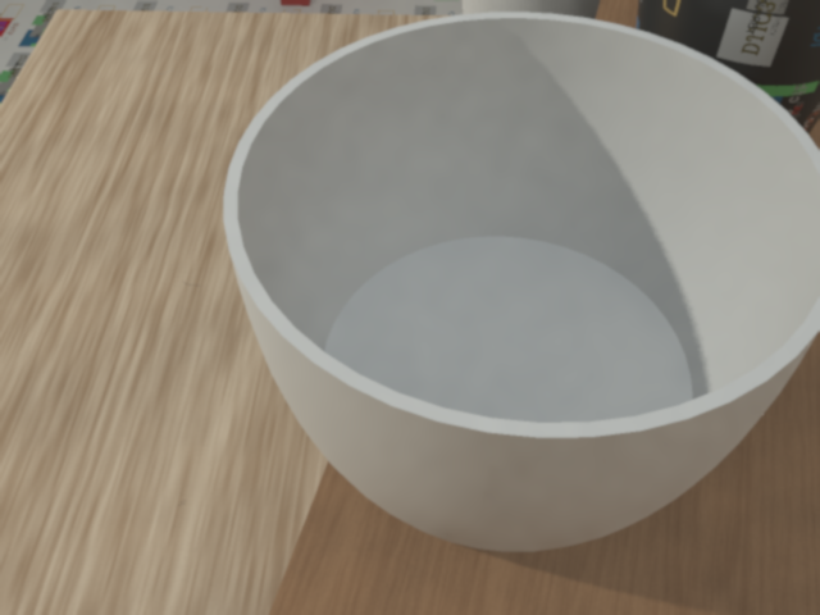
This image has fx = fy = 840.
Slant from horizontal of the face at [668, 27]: 84 degrees
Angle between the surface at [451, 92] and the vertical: 4 degrees
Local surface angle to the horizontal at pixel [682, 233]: 79 degrees
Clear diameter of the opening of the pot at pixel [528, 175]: 16 centimetres
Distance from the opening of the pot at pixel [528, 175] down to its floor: 9 centimetres
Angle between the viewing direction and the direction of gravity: 40 degrees
